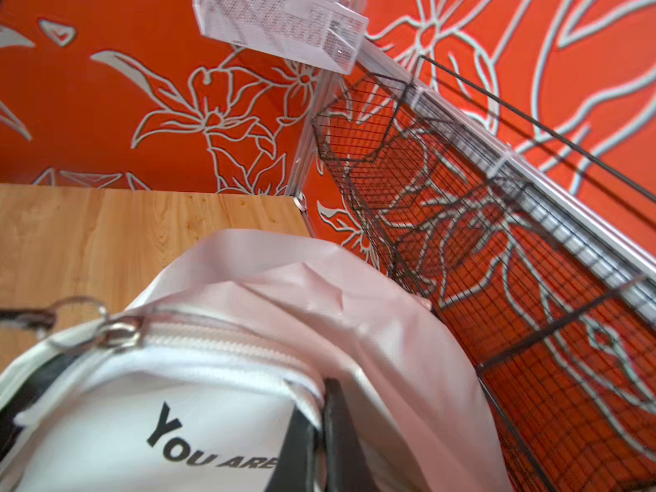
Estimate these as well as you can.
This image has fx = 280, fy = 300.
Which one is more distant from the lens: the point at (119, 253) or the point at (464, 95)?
The point at (119, 253).
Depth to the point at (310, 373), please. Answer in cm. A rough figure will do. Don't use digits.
Nine centimetres.
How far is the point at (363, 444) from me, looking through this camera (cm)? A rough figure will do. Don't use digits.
Ten centimetres.
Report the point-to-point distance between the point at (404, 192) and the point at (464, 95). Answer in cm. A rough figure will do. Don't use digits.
Sixteen centimetres.
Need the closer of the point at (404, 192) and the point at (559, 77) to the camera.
The point at (559, 77).
